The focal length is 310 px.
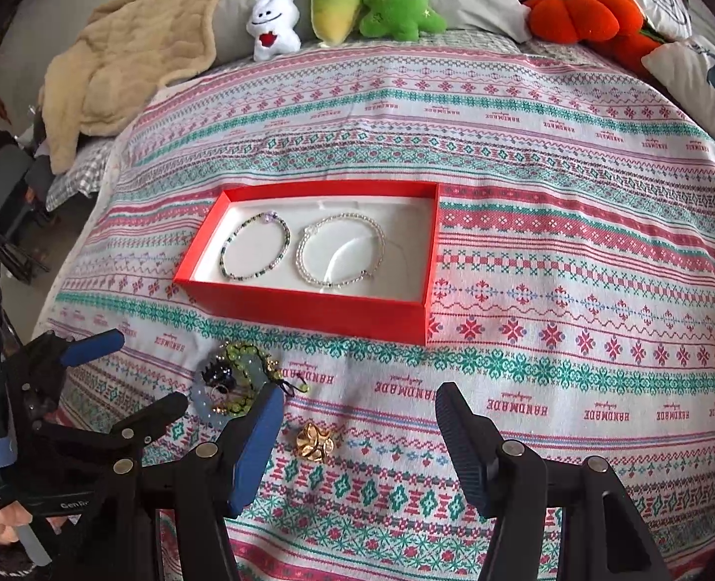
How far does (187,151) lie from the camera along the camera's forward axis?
0.38 metres

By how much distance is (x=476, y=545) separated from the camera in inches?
4.71

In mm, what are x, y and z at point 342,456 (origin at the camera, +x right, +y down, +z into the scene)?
(-10, 104, 172)

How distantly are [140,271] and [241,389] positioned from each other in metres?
0.19

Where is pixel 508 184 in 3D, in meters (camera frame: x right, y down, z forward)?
(0.133, -0.096, 0.237)

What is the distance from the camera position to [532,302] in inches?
7.52

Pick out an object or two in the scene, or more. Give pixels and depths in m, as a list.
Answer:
- bed [570,298]: 0.182 m

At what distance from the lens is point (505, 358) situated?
173 millimetres

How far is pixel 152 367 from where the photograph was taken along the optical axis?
0.742 ft

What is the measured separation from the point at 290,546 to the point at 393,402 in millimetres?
114

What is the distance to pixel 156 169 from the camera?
1.238 feet

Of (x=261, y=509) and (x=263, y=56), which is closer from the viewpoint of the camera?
(x=261, y=509)

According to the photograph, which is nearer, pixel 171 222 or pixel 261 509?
pixel 261 509

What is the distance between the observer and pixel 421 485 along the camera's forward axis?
15.0 centimetres

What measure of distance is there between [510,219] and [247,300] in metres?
0.21

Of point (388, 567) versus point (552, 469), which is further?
point (388, 567)

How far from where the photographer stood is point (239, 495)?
0.201 ft

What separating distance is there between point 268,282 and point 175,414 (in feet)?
0.36
